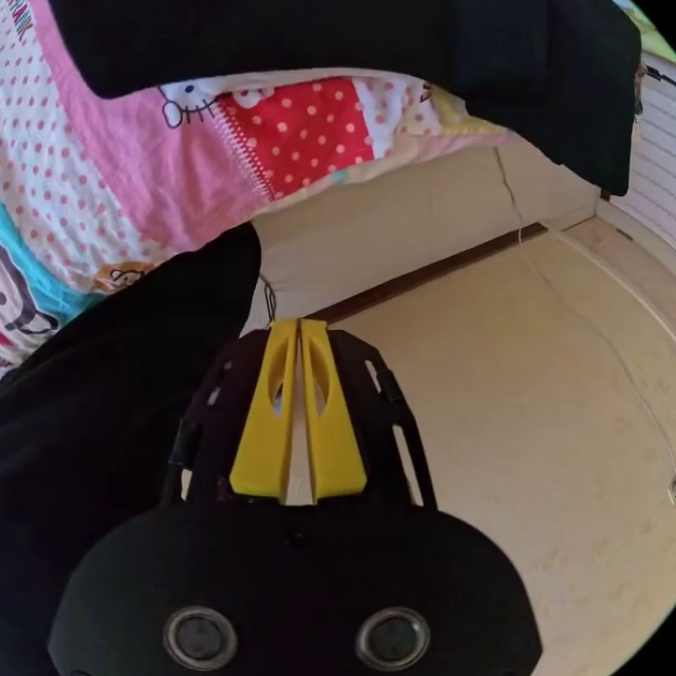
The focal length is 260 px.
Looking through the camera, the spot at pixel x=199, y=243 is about 22.7 centimeters away.
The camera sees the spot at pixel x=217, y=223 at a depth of 21.5 centimeters.
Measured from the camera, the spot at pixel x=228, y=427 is 6.8 centimeters away.
